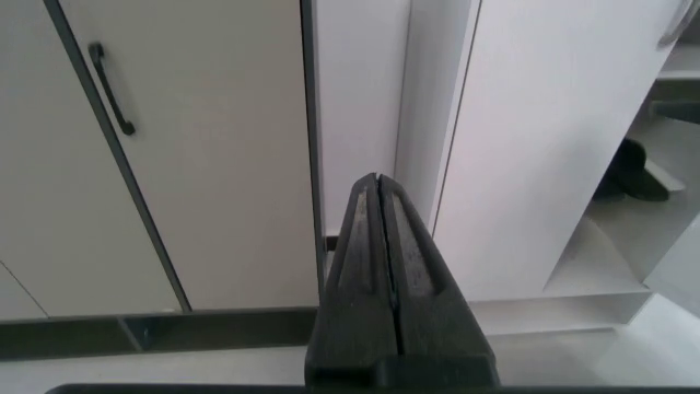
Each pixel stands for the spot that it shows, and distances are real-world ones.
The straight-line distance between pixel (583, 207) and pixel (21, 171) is 79.7 centimeters.
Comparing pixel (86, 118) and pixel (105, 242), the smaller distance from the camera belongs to pixel (86, 118).
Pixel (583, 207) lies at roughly 56.6 centimeters from the camera.
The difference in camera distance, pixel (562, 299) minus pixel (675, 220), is 15.3 centimeters.
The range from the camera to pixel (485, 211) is 54.9 centimeters.
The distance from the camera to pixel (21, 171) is 47.4 centimeters.
